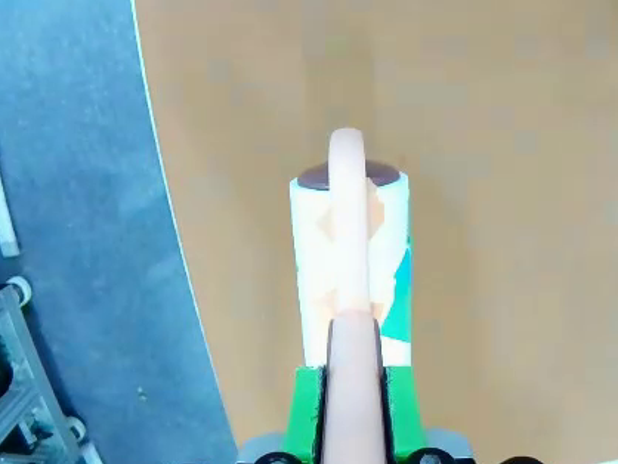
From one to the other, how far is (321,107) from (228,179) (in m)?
0.09

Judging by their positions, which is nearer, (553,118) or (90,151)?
(553,118)

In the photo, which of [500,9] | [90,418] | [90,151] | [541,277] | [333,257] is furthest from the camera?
[90,418]

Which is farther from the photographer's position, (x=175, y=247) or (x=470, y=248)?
(x=175, y=247)

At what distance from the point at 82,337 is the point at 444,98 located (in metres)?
1.43

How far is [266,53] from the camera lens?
39.4cm

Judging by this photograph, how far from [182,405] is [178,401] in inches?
0.76

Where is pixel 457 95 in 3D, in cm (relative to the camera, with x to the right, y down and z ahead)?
(11.1, -10.5, 38.7)

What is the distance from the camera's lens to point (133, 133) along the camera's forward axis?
4.284 ft

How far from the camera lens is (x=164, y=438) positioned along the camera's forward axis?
1.58 meters

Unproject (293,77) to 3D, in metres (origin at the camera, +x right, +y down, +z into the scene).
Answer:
(-0.013, -0.117, 0.397)

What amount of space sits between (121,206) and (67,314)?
405 millimetres

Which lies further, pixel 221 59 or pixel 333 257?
pixel 221 59

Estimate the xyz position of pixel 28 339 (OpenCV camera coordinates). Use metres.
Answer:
(-0.860, 0.315, 1.464)

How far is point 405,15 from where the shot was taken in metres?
0.37

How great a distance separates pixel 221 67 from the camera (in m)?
0.40

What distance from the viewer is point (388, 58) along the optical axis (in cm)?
38.5

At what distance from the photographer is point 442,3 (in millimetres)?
368

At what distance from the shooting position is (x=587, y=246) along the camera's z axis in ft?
1.33

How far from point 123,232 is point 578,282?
121.7cm

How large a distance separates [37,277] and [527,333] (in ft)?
4.71

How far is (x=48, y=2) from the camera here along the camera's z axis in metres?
1.23

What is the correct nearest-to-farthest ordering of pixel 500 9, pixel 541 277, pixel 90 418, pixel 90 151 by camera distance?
1. pixel 500 9
2. pixel 541 277
3. pixel 90 151
4. pixel 90 418
